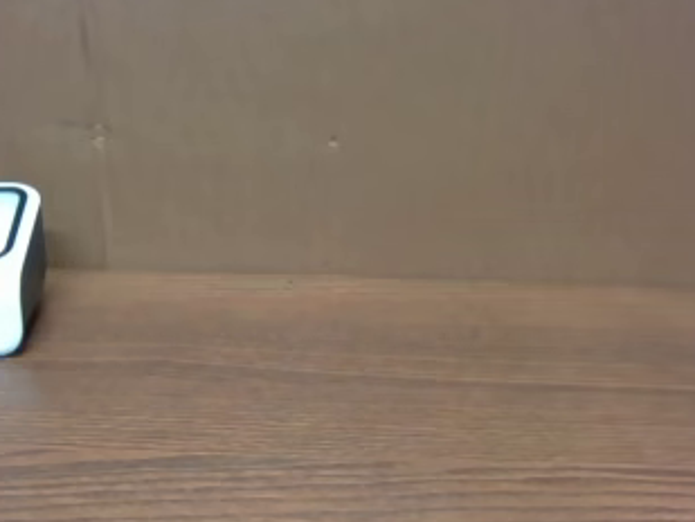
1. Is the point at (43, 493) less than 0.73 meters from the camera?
Yep.
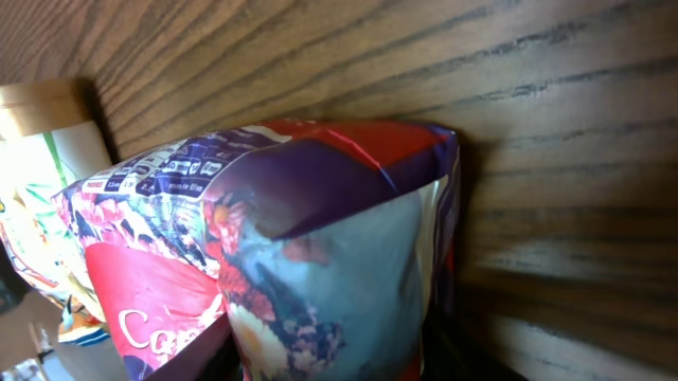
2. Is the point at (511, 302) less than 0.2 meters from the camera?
Yep.
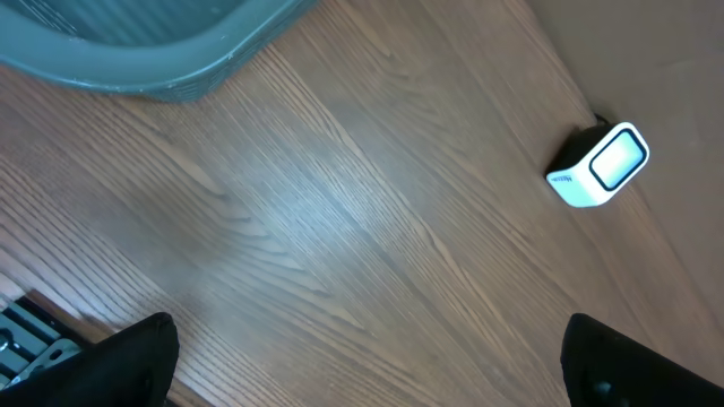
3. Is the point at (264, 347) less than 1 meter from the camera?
Yep.
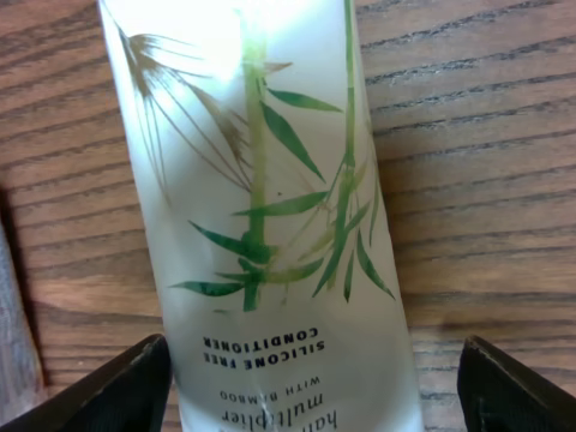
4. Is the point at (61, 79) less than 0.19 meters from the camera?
Yep.
